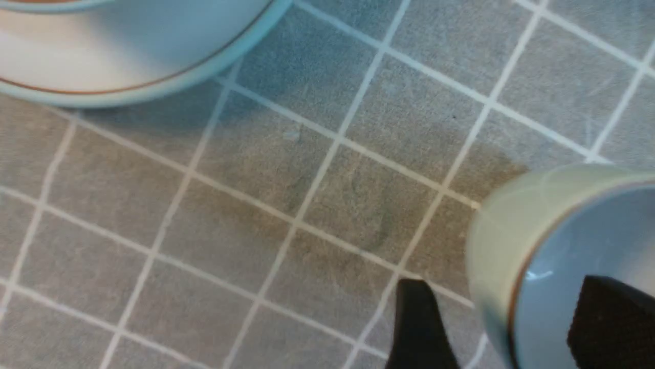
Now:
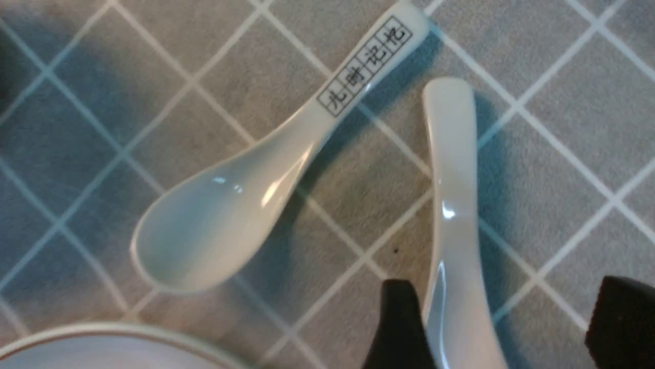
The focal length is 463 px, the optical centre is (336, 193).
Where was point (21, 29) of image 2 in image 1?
out of view
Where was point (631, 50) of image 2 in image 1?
out of view
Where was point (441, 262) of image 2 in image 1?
out of view
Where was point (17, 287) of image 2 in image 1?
out of view
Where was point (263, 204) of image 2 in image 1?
out of view
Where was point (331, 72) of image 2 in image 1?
out of view
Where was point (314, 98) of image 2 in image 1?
out of view
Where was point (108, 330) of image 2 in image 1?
out of view
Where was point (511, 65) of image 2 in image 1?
out of view
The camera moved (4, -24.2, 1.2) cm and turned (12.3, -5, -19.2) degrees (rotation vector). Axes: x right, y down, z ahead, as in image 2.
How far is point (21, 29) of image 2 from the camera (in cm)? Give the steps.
In image 1: out of view, so can't triangulate
Depth by eye ≈ 19.1 cm
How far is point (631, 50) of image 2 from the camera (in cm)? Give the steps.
In image 1: out of view, so can't triangulate
Depth by eye ≈ 16.4 cm
